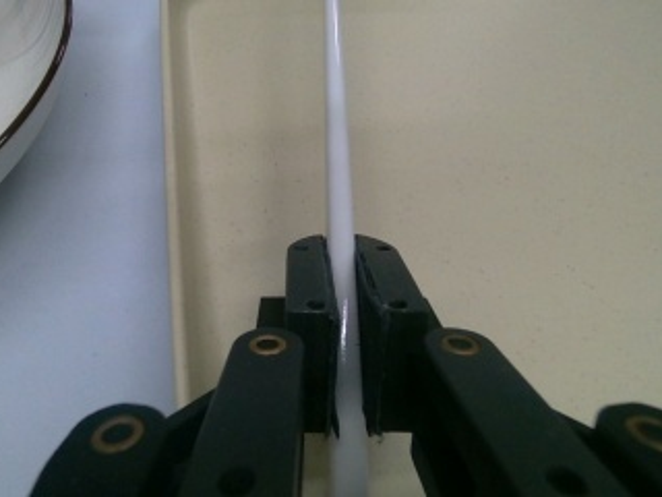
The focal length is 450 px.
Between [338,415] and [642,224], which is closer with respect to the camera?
[338,415]

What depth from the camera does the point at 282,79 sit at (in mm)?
154

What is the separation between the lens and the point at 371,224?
0.421ft

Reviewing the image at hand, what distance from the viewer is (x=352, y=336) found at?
87 mm

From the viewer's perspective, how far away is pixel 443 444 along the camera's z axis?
0.07 metres

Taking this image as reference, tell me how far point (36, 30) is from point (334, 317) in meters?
0.13

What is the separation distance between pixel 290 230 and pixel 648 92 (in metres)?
0.15

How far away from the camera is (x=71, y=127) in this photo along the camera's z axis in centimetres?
13.2

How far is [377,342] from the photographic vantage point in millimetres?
77

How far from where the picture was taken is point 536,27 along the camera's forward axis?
187 mm

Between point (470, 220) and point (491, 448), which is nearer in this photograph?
point (491, 448)

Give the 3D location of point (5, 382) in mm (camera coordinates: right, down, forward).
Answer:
(-74, 30, 95)

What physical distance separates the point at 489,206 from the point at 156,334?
0.329 ft

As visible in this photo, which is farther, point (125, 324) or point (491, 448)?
point (125, 324)

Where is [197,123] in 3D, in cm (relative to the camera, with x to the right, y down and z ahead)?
(-4.2, -3.9, 13.8)

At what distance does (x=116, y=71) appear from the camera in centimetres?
14.8

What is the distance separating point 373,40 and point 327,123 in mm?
70

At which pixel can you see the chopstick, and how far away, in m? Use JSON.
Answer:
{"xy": [340, 125], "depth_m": 0.117}
